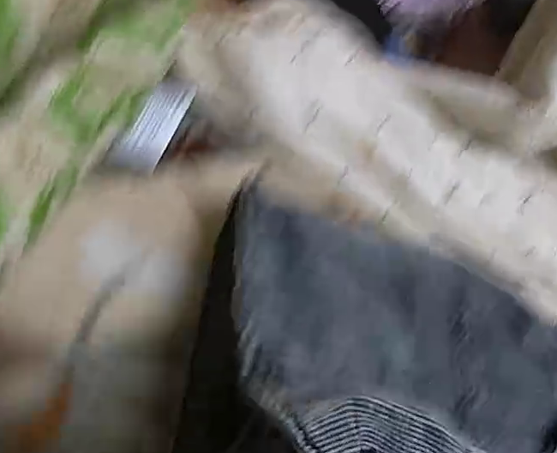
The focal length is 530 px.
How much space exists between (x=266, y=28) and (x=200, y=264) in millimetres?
168

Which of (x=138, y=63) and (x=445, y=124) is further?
(x=445, y=124)

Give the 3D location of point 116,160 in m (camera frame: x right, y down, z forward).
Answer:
(-0.086, -0.038, 0.272)

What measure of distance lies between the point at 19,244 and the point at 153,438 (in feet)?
0.30

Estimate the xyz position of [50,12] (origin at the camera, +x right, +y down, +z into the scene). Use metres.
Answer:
(-0.076, -0.073, 0.153)

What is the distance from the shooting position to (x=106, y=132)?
246 millimetres

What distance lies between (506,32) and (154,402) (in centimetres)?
43.9

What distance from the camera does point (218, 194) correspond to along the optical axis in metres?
0.29

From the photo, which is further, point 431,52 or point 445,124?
point 431,52

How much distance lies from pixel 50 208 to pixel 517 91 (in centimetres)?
36.8

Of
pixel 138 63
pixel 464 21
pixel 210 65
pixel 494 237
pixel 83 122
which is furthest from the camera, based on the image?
pixel 464 21

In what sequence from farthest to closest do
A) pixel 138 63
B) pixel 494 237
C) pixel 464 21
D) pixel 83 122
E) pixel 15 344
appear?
pixel 464 21 → pixel 494 237 → pixel 138 63 → pixel 83 122 → pixel 15 344

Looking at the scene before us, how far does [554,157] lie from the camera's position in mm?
427

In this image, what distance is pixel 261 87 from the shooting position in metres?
0.32

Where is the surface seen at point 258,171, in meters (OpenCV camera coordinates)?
(-0.012, -0.034, 0.319)

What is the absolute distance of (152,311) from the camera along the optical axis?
0.22 m

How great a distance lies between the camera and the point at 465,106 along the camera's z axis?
1.275ft

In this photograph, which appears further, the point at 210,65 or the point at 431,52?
the point at 431,52

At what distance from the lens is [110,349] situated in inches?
7.72

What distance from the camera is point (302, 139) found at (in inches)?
12.96

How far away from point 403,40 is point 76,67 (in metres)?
0.34

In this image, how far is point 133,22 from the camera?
9.91 inches

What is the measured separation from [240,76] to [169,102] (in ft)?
0.15
